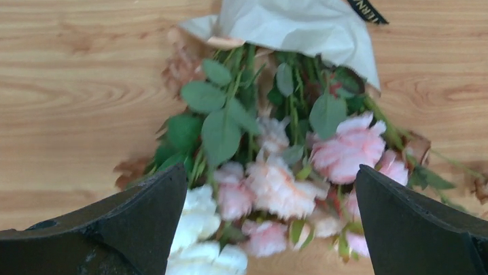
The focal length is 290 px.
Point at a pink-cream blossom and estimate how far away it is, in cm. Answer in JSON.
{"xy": [353, 149], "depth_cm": 25.5}
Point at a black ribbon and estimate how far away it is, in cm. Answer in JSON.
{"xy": [363, 8], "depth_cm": 36.9}
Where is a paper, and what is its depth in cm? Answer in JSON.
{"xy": [285, 13], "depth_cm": 29.1}
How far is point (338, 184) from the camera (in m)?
0.28
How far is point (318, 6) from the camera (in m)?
0.31
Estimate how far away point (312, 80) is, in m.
0.31
